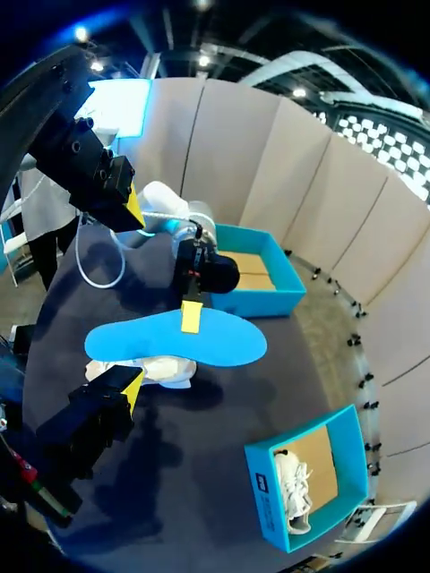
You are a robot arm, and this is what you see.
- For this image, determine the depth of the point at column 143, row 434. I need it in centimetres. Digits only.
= 35.5
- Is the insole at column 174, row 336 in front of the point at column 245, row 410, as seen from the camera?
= yes
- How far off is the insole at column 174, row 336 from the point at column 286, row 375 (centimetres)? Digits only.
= 46.2
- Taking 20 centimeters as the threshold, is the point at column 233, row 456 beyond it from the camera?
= yes
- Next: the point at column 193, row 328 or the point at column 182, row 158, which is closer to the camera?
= point at column 193, row 328
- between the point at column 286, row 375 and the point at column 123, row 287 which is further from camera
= point at column 123, row 287
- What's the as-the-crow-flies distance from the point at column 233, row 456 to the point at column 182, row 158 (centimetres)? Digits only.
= 207.9
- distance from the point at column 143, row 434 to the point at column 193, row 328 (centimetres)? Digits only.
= 34.6
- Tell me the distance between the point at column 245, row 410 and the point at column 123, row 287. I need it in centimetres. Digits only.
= 55.7
